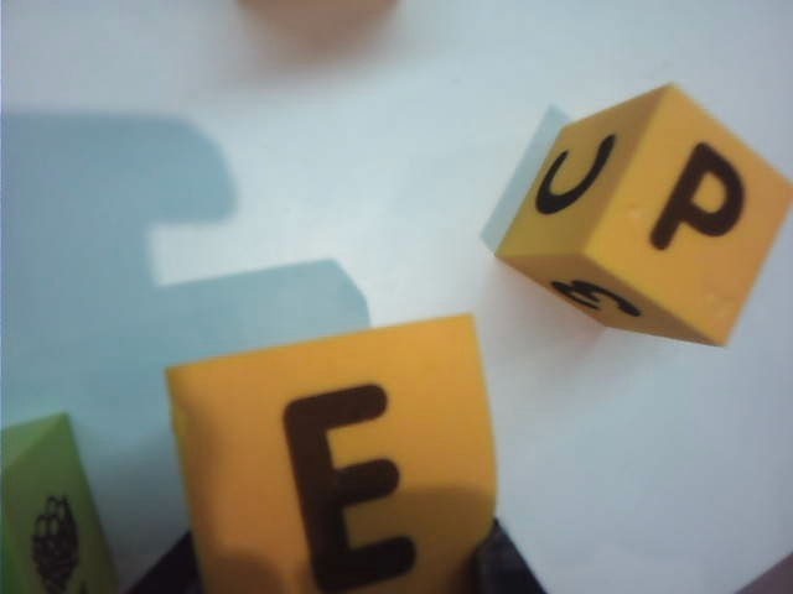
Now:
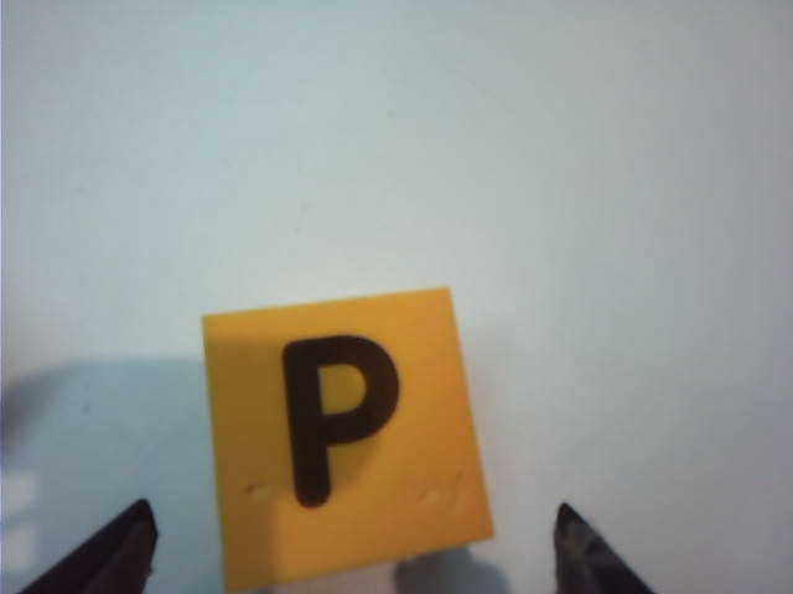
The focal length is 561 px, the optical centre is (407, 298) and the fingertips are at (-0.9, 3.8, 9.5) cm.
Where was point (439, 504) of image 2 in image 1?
[711, 303]
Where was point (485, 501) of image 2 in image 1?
[732, 322]
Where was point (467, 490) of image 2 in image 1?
[728, 310]
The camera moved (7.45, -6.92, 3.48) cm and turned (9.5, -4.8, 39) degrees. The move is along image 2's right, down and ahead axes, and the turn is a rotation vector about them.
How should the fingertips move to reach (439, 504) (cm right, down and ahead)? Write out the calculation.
Match in image 1: (711, 303)
Lens distortion: small
Corrected for the turn = (711, 303) rotated by (-9.5, 4.8, -39) degrees = (729, 176)
Disparity in y = 176 − 504 = -328 px
Pixels from centre = 176 − 298 = -122 px
Depth = (focal length × move down − pixels from centre × move ahead) / disparity = (561 × (-6.92) − (-122) × 3.48) / (-328) = (-3882.12 − (-424.56)) / (-328) = -3457.56 / (-328) = 10.5 cm
Right of the camera = (x − centre x) × depth / focal length = (439 − 407) × 10.5 / 561 = 0.6 cm
Down from the camera = (y − centre y) × depth / focal length = (504 − 298) × 10.5 / 561 = 3.9 cm
Offset = (right, down, depth) − fingertips = (0.6, 3.9, 10.5) − (-0.9, 3.8, 9.5) = (1.5, 0.1, 1.0) cm
If I closed now, would that point be between the fingertips? maybe
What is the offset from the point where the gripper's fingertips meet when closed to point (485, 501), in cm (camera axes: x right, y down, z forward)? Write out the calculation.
Match in image 1: (732, 322)
Lens distortion: small
Corrected for the turn = (732, 322) rotated by (-9.5, 4.8, -39) degrees = (760, 176)
Disparity in y = 176 − 501 = -325 px
Pixels from centre = 176 − 298 = -122 px
Depth = (focal length × move down − pixels from centre × move ahead) / disparity = (561 × (-6.92) − (-122) × 3.48) / (-325) = (-3882.12 − (-424.56)) / (-325) = -3457.56 / (-325) = 10.6 cm
Right of the camera = (x − centre x) × depth / focal length = (485 − 407) × 10.6 / 561 = 1.5 cm
Down from the camera = (y − centre y) × depth / focal length = (501 − 298) × 10.6 / 561 = 3.8 cm
Offset = (right, down, depth) − fingertips = (1.5, 3.8, 10.6) − (-0.9, 3.8, 9.5) = (2.4, 0.0, 1.1) cm
If I closed now, would that point be between the fingertips? maybe
